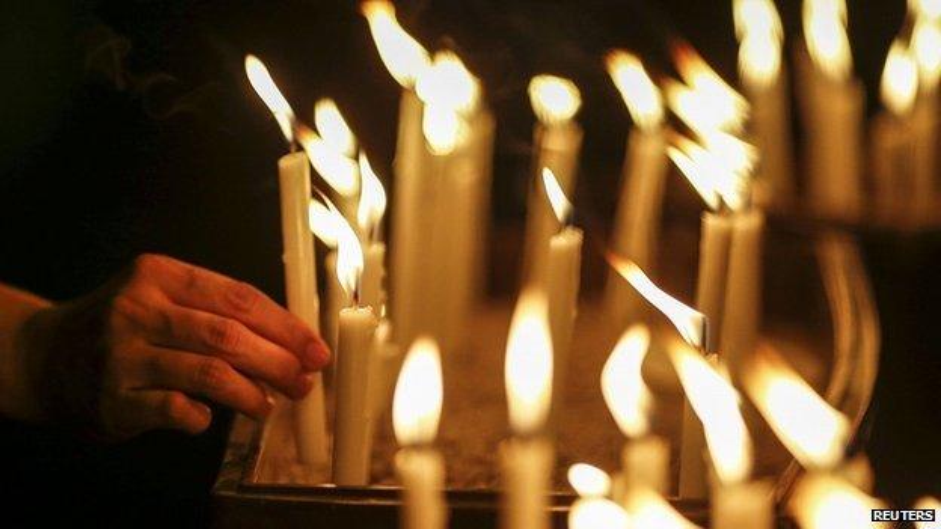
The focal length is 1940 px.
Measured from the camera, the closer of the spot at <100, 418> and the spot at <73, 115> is the spot at <100, 418>.
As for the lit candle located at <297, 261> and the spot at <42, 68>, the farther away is the spot at <42, 68>.
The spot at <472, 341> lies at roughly 1.30 m from the camera.
